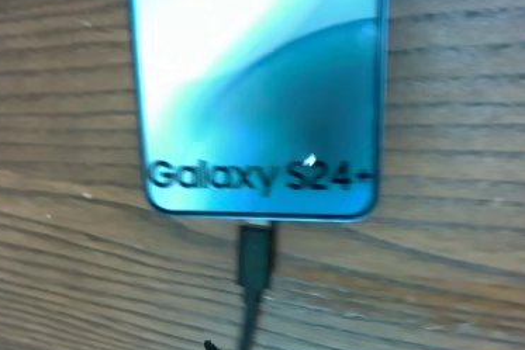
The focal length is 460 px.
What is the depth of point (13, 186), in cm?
17.3
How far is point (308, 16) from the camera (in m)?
0.13
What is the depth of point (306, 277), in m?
0.15
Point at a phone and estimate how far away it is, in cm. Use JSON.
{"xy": [259, 33], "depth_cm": 13.0}
